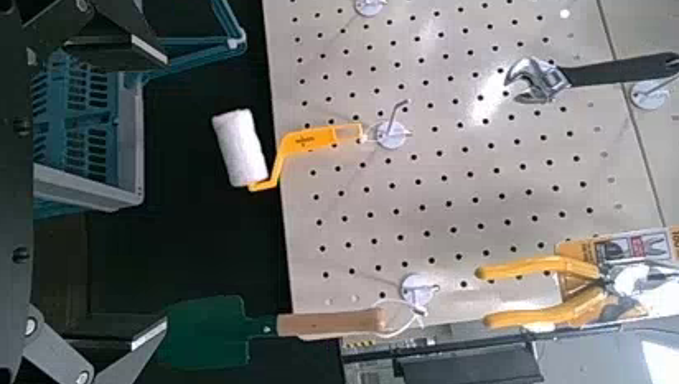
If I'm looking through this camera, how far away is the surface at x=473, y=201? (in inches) ~15.5 inches
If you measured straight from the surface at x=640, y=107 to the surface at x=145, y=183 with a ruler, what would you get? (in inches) ~22.8 inches
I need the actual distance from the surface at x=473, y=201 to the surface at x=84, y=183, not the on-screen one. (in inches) ~14.3 inches
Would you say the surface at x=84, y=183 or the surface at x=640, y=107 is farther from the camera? the surface at x=640, y=107
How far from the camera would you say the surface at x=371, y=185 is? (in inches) ~15.9 inches
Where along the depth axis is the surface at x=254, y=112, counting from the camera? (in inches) ~17.6 inches
